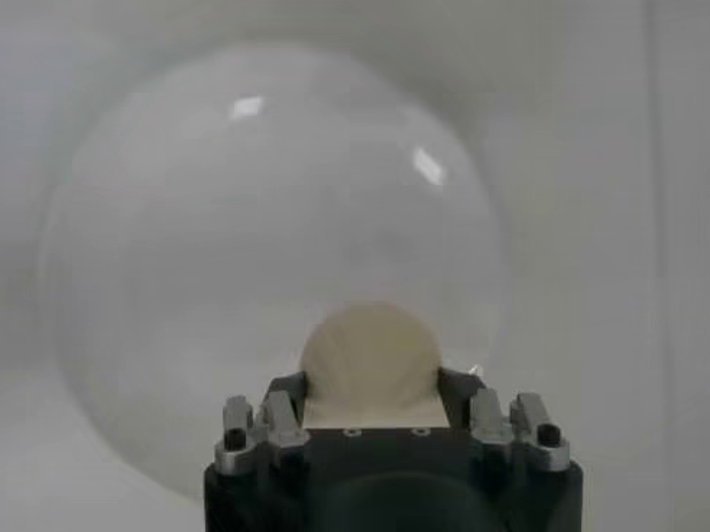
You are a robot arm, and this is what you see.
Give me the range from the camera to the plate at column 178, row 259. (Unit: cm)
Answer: Roughly 32.0 cm.
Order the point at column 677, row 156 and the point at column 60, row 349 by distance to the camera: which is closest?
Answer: The point at column 60, row 349.
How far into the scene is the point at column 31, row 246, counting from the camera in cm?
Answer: Roughly 29.9 cm.
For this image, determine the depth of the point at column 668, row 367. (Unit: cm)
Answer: Roughly 44.1 cm.
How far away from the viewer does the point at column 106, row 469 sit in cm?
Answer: Roughly 30.7 cm.
